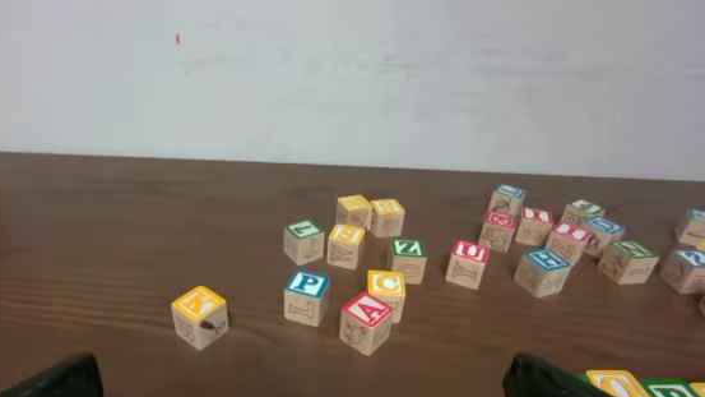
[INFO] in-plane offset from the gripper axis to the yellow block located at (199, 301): 0.076 meters left, then 0.115 meters down
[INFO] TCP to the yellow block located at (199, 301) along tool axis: 0.188 meters
